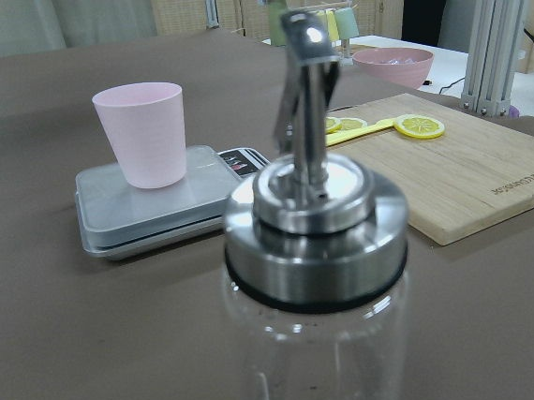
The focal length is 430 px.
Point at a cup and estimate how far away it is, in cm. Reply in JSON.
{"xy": [140, 114], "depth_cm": 35.7}
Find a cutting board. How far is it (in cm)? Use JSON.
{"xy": [469, 178], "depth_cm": 44.4}
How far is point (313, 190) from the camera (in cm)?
10.9
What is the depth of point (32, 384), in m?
0.274
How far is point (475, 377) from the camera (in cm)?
26.3
